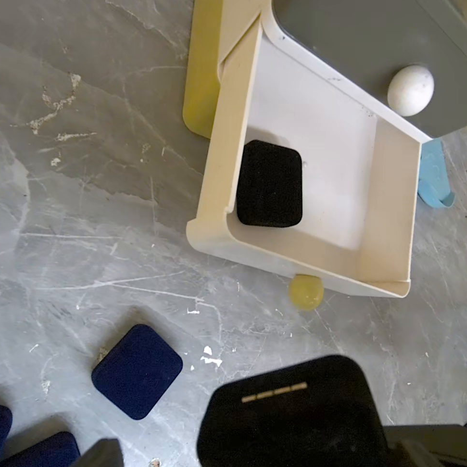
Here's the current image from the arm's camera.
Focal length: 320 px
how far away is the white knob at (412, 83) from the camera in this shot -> About 0.219m
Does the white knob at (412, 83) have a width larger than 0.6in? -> Yes
